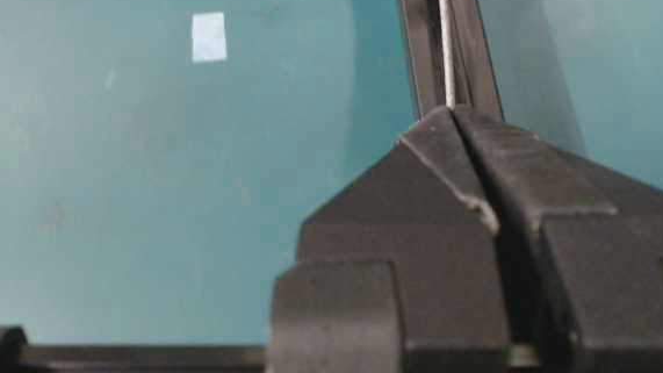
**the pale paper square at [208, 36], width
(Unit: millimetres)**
about 11 millimetres

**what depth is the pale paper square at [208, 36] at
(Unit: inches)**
about 9.4 inches

